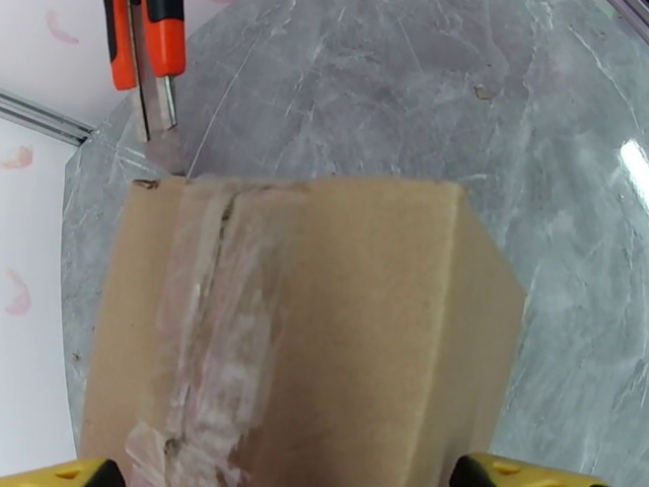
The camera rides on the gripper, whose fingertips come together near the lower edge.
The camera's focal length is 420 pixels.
* **left/right shift for the orange knife at <145, 29>:** Left 5.0 centimeters.
* **camera depth of the orange knife at <145, 29>:** 11.1 centimeters.
